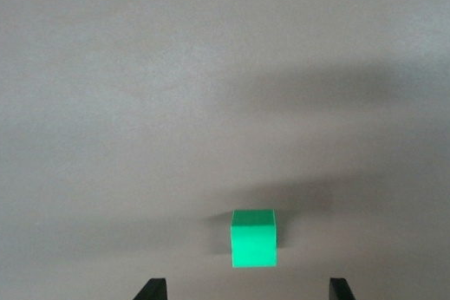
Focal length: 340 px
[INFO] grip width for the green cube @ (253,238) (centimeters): 3.5
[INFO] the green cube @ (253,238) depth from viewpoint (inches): 9.9
